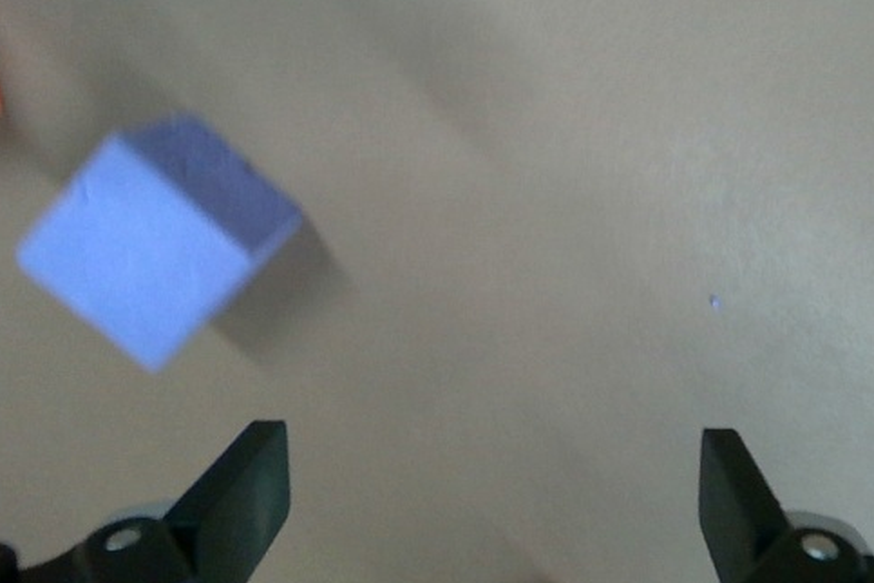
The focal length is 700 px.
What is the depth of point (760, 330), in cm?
31.2
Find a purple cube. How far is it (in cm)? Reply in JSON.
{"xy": [151, 234], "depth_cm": 23.7}
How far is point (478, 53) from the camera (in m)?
0.28
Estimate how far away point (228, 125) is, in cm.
28.6
